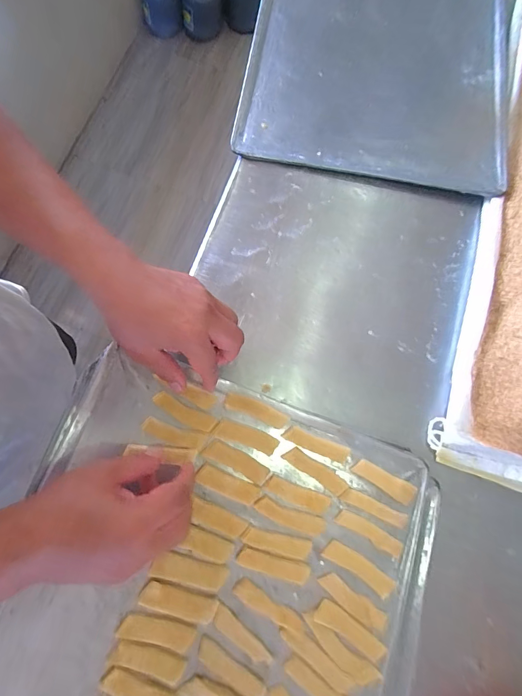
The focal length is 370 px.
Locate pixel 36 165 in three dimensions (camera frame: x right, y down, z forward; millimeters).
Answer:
(-188, -154, 275)

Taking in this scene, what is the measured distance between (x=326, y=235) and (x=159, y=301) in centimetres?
24.3

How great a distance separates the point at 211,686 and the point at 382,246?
1.466 ft

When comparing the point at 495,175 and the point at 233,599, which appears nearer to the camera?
the point at 233,599

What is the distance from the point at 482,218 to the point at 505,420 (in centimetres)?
23.5

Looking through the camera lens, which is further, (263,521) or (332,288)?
(332,288)

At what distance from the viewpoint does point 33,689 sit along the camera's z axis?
30.6 cm

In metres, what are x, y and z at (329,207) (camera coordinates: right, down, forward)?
(0.081, -0.173, 0.440)

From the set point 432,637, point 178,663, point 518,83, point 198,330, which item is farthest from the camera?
point 518,83

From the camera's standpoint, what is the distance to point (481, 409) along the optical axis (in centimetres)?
40.9

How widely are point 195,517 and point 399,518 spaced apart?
18.1 centimetres

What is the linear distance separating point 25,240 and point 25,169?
0.057 metres

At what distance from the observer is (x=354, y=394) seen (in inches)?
16.04

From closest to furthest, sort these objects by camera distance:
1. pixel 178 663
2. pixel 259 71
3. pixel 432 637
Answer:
pixel 178 663 → pixel 432 637 → pixel 259 71

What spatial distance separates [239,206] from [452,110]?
0.321 m

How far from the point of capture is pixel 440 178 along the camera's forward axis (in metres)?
0.453

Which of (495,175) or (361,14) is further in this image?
(361,14)

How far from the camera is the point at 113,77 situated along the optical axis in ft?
4.808

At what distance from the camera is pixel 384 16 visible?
0.506 meters

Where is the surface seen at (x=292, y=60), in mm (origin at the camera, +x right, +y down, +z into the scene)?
(42, -394, 467)

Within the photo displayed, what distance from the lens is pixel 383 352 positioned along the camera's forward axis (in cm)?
41.6

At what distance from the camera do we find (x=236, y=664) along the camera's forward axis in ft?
1.090

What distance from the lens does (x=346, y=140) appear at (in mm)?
449
